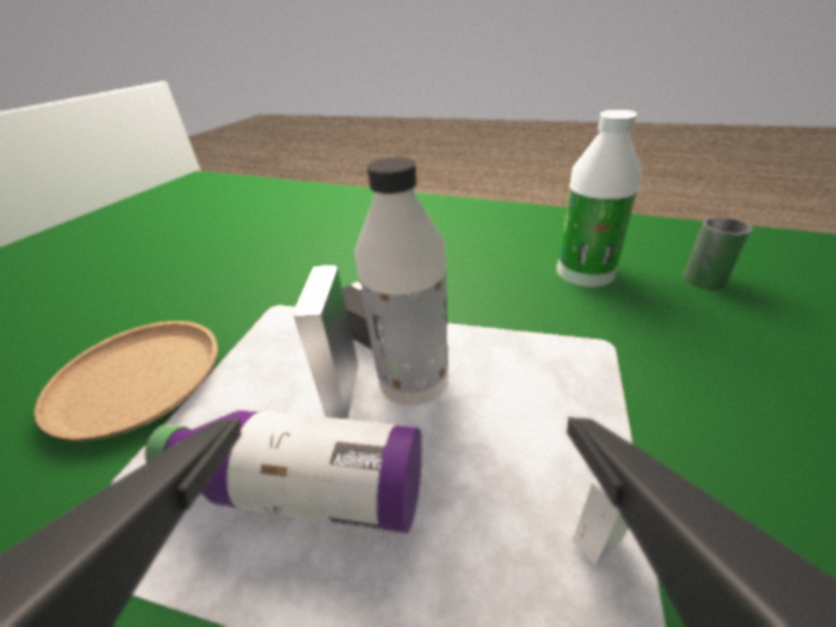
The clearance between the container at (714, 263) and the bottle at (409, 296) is 11.5 in.
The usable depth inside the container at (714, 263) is 2.3 in.
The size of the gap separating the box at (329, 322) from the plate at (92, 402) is 4.5 in.
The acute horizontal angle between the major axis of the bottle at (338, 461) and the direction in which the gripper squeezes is 11°.
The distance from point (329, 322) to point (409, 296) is 2.4 in.
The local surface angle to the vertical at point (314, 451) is 75°.
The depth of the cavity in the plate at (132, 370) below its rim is 0.4 in.
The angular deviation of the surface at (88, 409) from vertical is 90°.
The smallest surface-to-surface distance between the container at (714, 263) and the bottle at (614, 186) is 2.8 in.
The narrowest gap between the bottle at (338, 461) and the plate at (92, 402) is 1.9 in.
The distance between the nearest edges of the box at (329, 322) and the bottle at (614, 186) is 10.1 in.
